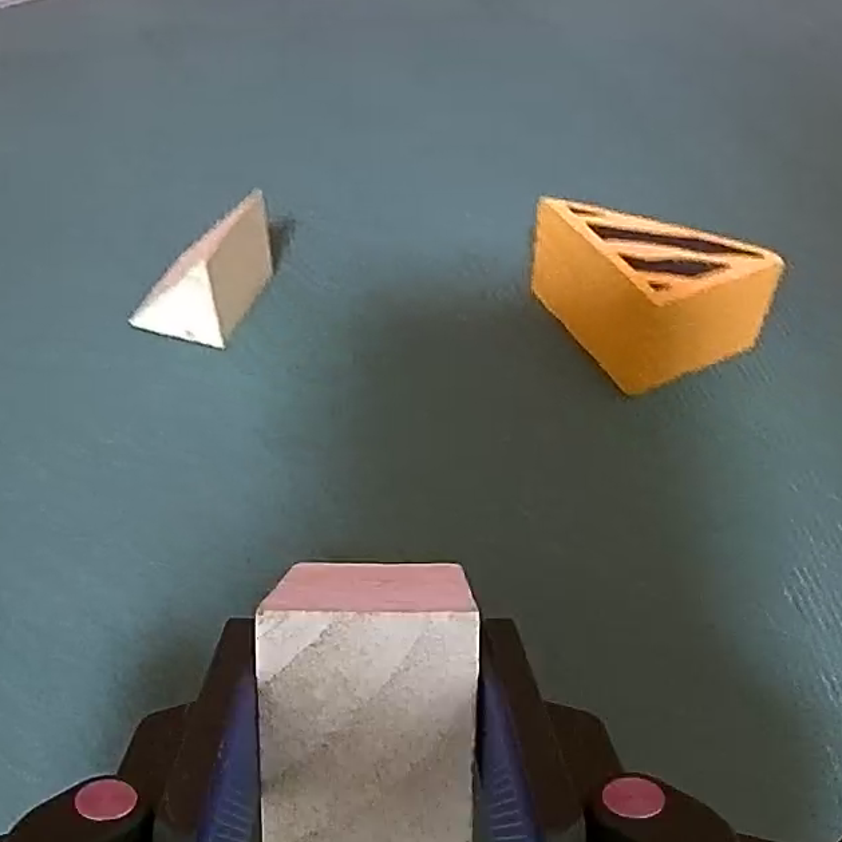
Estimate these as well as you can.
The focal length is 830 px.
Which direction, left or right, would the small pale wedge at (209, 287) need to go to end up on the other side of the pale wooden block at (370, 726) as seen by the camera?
right
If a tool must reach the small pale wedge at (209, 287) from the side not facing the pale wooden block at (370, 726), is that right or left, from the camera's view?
left
